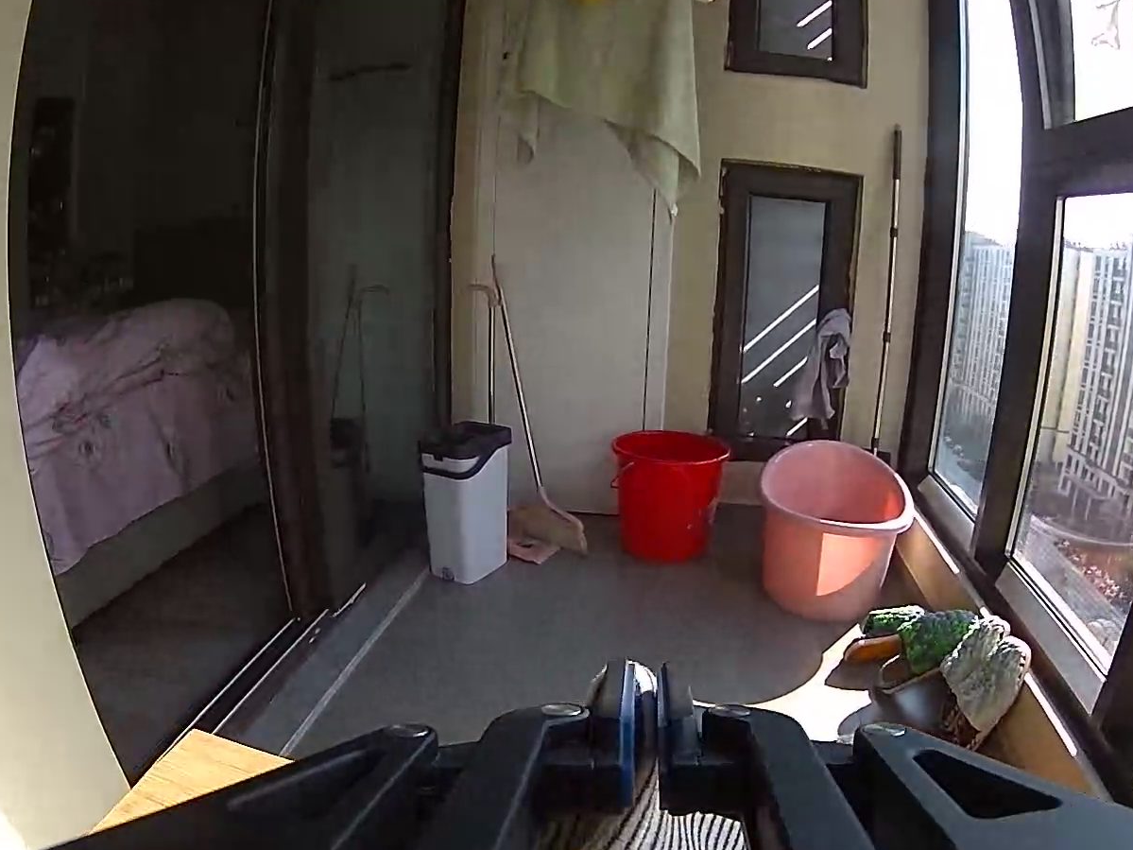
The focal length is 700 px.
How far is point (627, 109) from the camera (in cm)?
162.8
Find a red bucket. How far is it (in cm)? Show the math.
Position in the image: (666, 473)
Opposite edges: (618, 492), (716, 500)
Size in pixels = sqrt((716 - 618)**2 + (500 - 492)**2) = 98 px
Physical size ~ 28.5 cm
Distance = focal length * physical size / size in pixels = 700 * 28.5 / 98 = 203.6 cm
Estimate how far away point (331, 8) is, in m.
1.103
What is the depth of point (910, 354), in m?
2.120
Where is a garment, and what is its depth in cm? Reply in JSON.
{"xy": [823, 371], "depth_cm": 218.8}
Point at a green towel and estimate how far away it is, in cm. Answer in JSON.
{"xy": [613, 59], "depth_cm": 157.9}
